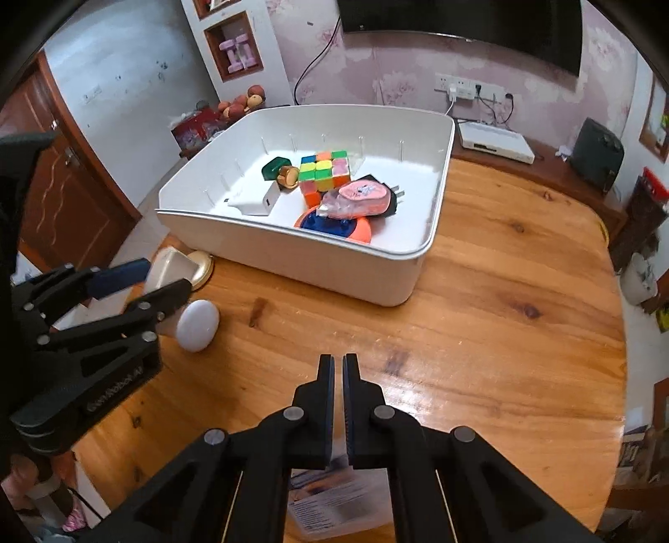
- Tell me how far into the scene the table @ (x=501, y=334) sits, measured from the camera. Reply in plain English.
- The table @ (x=501, y=334) appears at a camera distance of 0.192 meters.
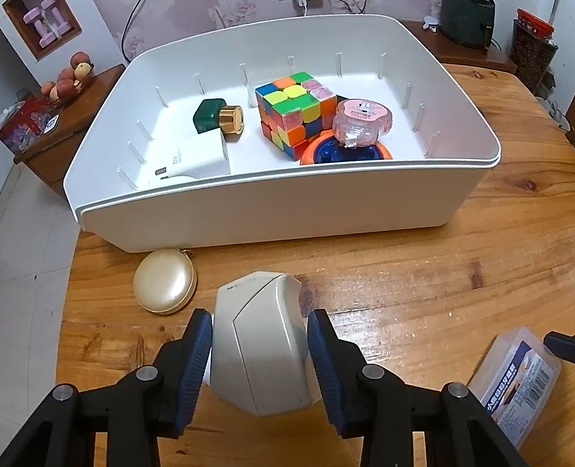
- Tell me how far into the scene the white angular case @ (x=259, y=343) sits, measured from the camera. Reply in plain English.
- The white angular case @ (x=259, y=343) appears at a camera distance of 0.102 meters.
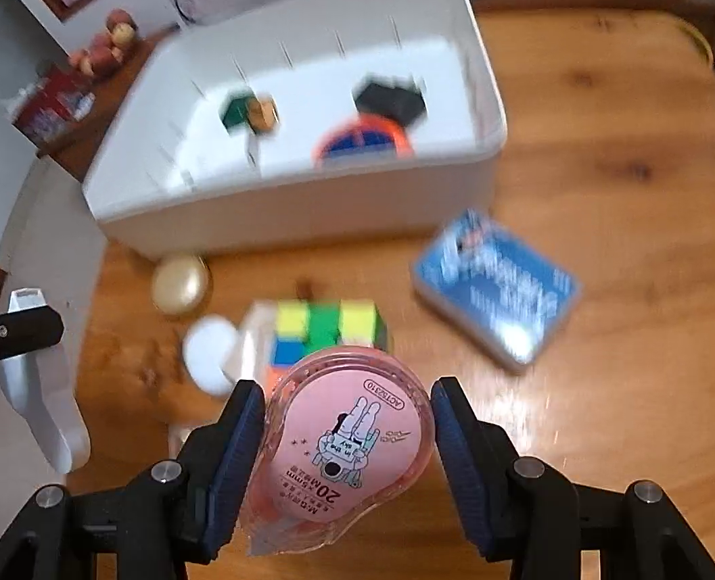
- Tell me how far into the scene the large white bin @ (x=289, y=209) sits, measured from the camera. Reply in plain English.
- The large white bin @ (x=289, y=209) appears at a camera distance of 0.250 meters.
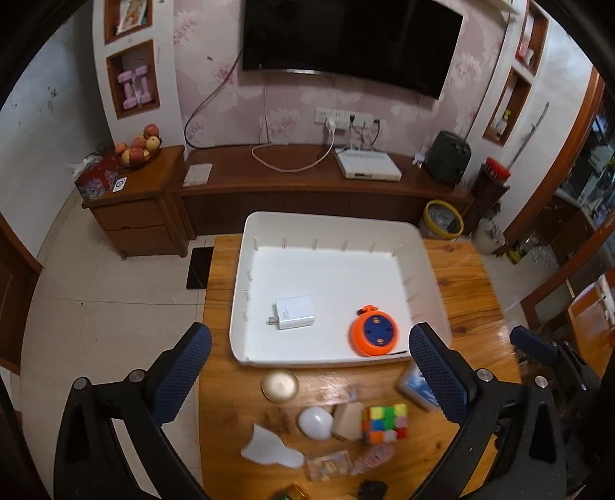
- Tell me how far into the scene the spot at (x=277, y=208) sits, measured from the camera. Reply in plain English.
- The spot at (x=277, y=208) appears at a camera distance of 1.139 meters.
